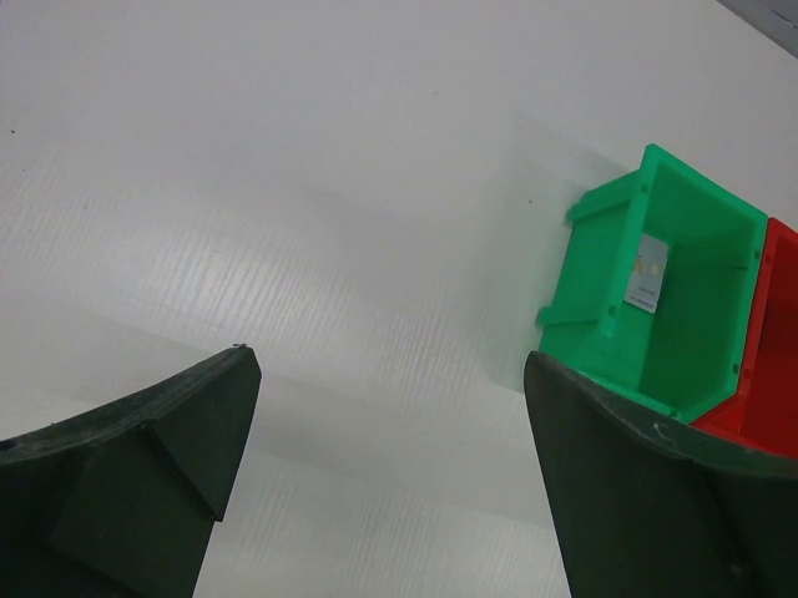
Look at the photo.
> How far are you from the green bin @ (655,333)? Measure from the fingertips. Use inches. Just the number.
12.9
